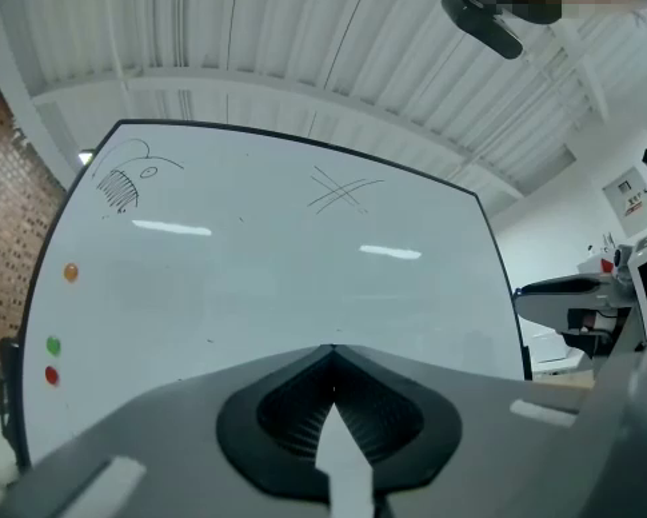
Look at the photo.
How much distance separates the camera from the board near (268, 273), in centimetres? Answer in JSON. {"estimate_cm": 32.4}
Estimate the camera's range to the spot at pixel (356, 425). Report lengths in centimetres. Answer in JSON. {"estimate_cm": 8.5}
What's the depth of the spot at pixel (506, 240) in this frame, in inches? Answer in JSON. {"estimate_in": 112.3}
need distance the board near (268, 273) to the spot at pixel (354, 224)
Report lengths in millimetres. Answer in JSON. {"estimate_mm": 201}
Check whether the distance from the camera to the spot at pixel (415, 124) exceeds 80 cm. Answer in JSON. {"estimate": true}
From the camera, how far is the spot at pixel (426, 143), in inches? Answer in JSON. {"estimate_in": 66.4}
